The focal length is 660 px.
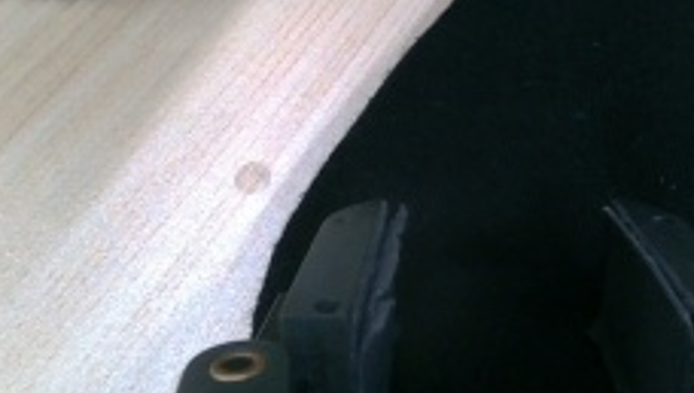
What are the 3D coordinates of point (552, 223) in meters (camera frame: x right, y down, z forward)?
(0.032, 0.004, 0.099)

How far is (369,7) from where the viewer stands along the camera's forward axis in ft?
0.466

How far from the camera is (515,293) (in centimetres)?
9.3

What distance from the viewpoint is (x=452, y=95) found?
0.114m

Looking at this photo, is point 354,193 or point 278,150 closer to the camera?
point 354,193

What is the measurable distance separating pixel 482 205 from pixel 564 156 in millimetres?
19

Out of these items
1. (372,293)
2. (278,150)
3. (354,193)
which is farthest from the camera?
(278,150)

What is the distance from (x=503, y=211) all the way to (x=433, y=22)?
49mm

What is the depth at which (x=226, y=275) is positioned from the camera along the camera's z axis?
113mm

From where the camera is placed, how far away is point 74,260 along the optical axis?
0.112 metres

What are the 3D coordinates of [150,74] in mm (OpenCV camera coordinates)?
(-36, -23, 129)

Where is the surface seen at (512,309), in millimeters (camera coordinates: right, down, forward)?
(24, 16, 92)

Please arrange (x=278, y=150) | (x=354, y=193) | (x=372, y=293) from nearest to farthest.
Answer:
(x=372, y=293), (x=354, y=193), (x=278, y=150)

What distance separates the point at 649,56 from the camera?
0.126 metres

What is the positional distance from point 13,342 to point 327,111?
6.5 cm

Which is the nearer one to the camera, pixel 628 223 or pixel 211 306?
pixel 628 223

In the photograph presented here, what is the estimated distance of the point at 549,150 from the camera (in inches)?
4.21

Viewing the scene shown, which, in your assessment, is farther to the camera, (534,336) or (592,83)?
(592,83)

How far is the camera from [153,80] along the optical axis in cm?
12.9

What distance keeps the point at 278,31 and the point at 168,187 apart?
0.040 meters

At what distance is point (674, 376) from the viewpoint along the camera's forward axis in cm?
6.7

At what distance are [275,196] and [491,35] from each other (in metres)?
0.051

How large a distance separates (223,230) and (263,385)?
0.055 meters
